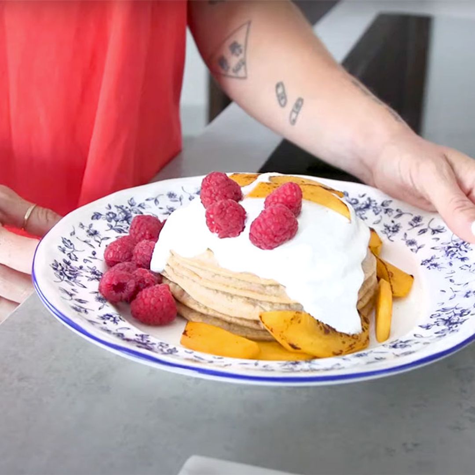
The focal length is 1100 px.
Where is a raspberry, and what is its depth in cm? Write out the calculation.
Location: (273, 227)
Endpoints: (250, 242), (293, 213)
Apparent size = sqrt((293 - 250)**2 + (242 - 213)**2) = 52 px
True size ~ 2.7 cm
Depth = focal length * true size / apparent size = 1100 * 2.7 / 52 = 57.1 cm
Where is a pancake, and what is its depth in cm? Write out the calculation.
Location: (240, 295)
Endpoints: (172, 291), (373, 298)
Apparent size = sqrt((373 - 172)**2 + (298 - 291)**2) = 201 px
True size ~ 11.0 cm
Depth = focal length * true size / apparent size = 1100 * 11.0 / 201 = 60.2 cm
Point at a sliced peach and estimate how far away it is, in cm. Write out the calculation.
Location: (312, 334)
Endpoints: (262, 322), (367, 345)
Apparent size = sqrt((367 - 262)**2 + (345 - 322)**2) = 107 px
True size ~ 5.5 cm
Depth = focal length * true size / apparent size = 1100 * 5.5 / 107 = 56.5 cm
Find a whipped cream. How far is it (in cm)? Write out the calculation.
Location: (287, 264)
Endpoints: (164, 226), (363, 275)
Apparent size = sqrt((363 - 164)**2 + (275 - 226)**2) = 205 px
True size ~ 11.1 cm
Depth = focal length * true size / apparent size = 1100 * 11.1 / 205 = 59.6 cm
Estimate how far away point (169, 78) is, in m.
0.861
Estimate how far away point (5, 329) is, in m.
0.612
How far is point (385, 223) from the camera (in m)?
0.717
